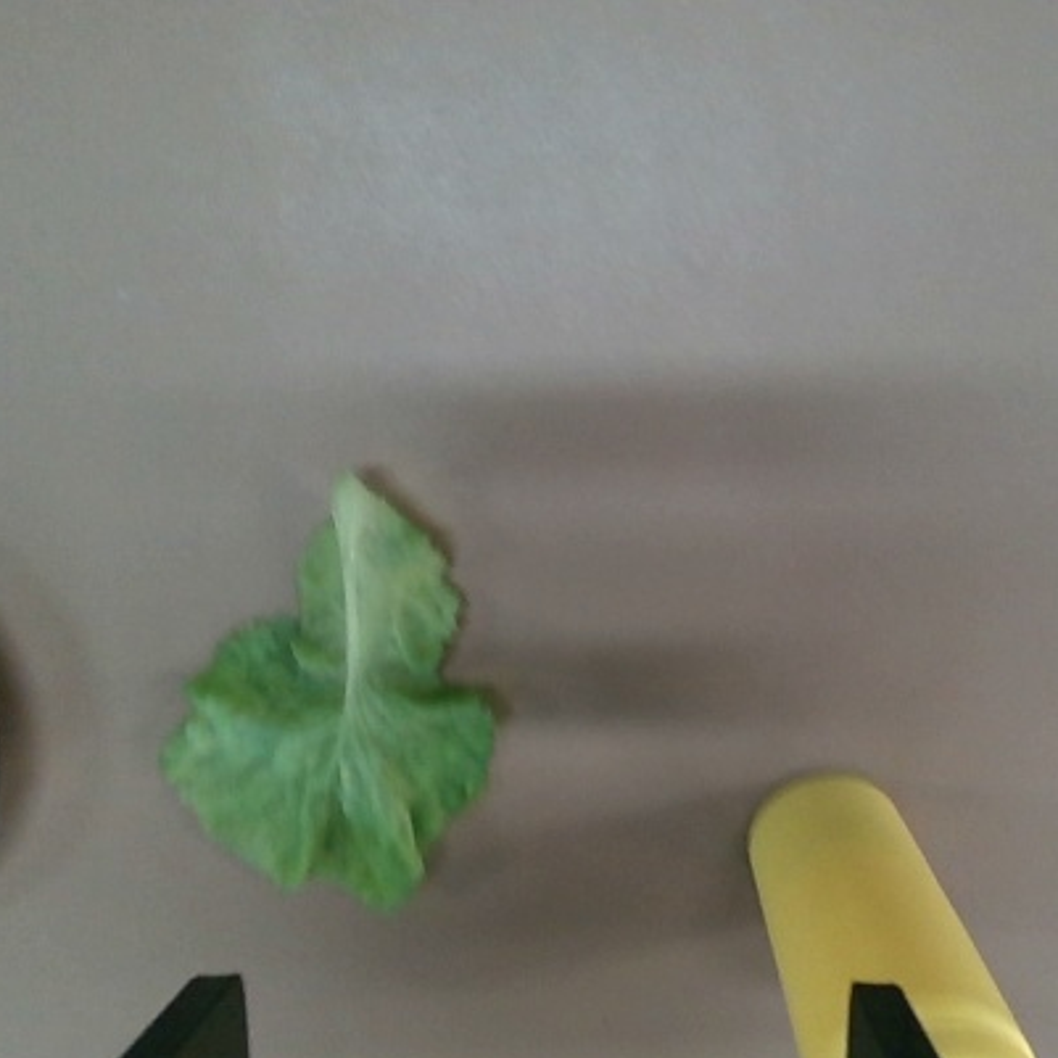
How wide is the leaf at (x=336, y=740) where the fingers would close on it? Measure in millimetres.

I'd put it at 112 millimetres.

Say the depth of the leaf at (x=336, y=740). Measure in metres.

Roughly 0.385 metres from the viewpoint.

